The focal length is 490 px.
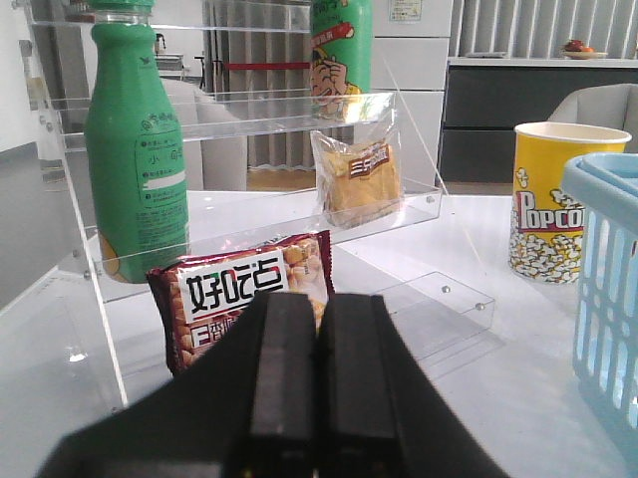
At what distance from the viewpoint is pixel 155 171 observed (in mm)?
343

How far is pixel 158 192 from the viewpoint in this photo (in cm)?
34.8

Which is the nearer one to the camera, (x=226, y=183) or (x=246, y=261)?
(x=246, y=261)

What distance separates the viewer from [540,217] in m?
0.568

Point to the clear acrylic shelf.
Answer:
(248, 111)

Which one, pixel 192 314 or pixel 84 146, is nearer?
pixel 192 314

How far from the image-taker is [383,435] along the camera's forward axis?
70 millimetres

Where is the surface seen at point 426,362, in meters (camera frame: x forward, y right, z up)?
(0.443, 0.096, -0.132)

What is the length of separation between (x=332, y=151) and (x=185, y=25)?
19.2 cm

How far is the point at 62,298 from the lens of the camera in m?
0.545

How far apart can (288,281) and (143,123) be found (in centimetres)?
15.2

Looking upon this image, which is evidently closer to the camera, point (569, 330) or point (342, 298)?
point (342, 298)

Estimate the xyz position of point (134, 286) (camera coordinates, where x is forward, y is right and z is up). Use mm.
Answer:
(357, -135, -50)

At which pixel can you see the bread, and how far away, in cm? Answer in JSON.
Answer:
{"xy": [361, 180], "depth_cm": 45.2}

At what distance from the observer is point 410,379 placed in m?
0.083

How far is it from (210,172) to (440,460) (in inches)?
63.04

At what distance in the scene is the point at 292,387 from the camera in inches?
3.15

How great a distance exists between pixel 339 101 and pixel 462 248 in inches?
12.33

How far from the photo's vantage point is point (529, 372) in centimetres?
43.0

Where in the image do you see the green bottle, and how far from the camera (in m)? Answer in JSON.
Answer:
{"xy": [135, 159], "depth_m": 0.335}

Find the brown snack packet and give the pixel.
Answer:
[242,299]
